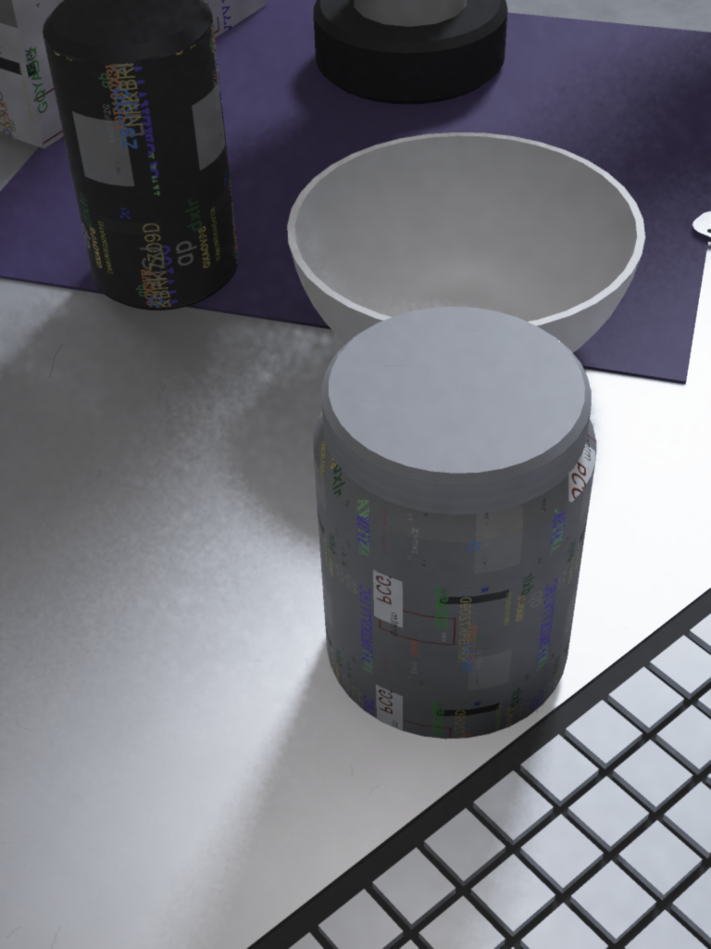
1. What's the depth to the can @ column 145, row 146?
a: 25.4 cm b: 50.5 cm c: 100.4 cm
b
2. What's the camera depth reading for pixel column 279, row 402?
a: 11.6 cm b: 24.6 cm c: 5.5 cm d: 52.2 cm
d
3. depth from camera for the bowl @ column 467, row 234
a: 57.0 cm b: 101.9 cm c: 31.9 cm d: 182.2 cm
a
